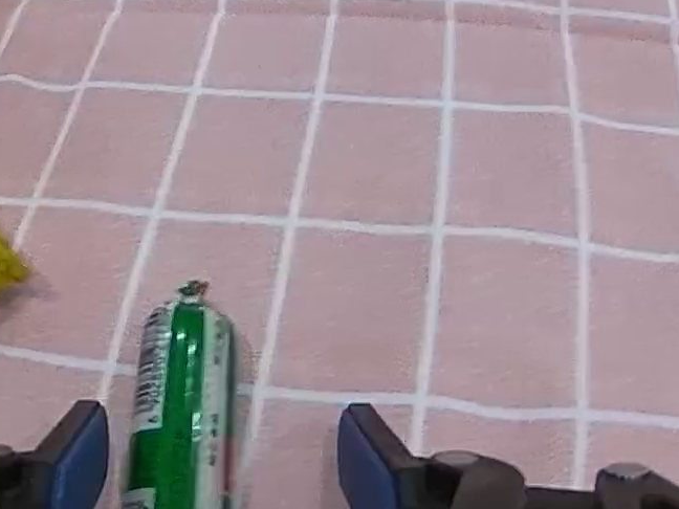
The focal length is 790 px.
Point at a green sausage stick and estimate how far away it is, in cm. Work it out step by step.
Position in the image: (185, 451)
Edges: (131, 440), (229, 449)
Size in pixels = √((229 − 131)² + (449 − 440)²) = 98 px
Actual size ≈ 1.8 cm
Distance = focal length × actual size / size in pixels = 790 × 1.8 / 98 = 14.5 cm
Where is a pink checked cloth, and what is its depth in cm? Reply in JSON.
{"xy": [551, 51], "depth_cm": 22.0}
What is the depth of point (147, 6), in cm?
26.0
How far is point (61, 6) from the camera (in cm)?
26.8
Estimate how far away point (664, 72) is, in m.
0.209
